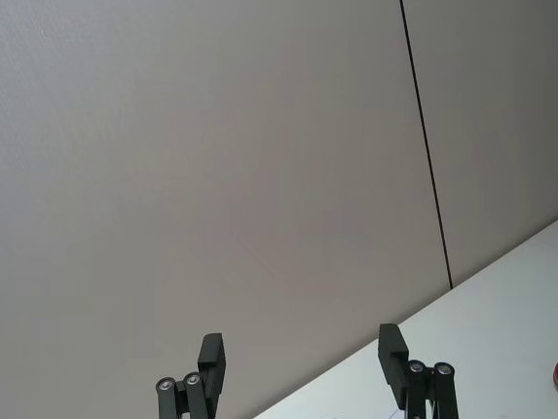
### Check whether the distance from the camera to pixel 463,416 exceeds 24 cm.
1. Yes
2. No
1

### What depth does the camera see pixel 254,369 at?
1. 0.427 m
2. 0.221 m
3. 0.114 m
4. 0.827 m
1

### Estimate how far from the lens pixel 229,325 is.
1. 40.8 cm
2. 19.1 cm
1

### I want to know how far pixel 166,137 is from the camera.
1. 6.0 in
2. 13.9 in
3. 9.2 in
2

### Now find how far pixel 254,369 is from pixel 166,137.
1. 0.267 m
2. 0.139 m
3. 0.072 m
1

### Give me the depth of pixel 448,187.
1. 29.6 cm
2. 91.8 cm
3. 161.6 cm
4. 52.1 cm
4

